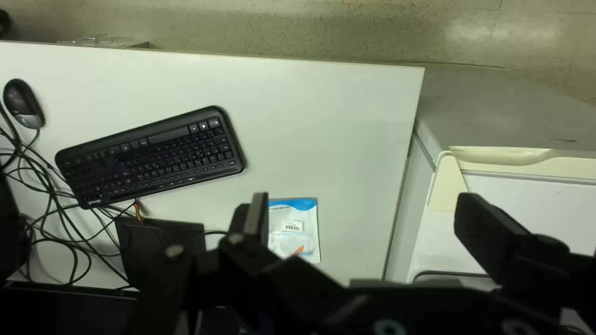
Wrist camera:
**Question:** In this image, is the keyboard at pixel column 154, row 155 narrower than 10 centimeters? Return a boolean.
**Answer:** false

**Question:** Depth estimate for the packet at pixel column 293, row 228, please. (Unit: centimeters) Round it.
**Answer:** 87

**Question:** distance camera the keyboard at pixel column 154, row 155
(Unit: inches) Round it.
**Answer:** 32

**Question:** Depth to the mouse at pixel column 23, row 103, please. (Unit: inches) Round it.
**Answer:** 31

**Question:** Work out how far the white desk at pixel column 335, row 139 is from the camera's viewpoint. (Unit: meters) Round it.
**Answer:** 0.76

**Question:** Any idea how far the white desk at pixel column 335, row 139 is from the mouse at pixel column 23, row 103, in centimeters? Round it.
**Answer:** 71

